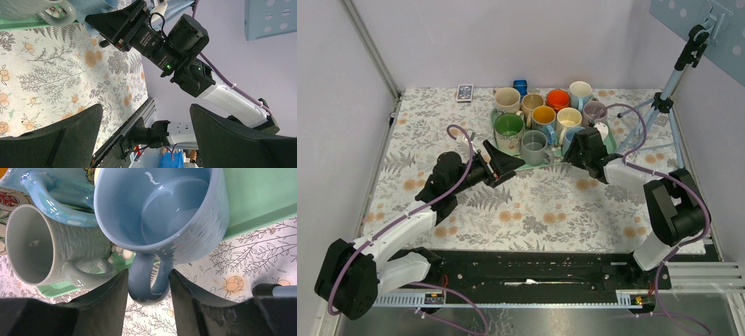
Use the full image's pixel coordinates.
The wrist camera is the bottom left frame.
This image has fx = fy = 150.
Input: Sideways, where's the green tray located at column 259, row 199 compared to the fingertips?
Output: right: 112mm
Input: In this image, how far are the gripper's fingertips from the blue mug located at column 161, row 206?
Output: 73mm
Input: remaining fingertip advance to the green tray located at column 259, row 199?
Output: 58mm
